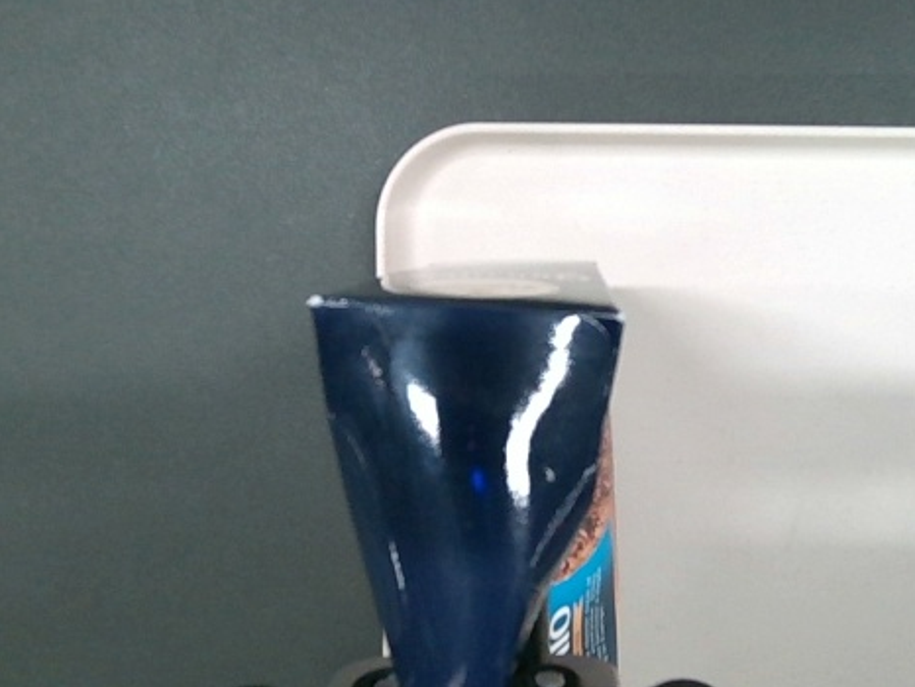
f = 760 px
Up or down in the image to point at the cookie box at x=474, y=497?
The gripper should go up.

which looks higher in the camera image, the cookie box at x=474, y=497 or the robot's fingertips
The cookie box at x=474, y=497 is higher in the camera image.

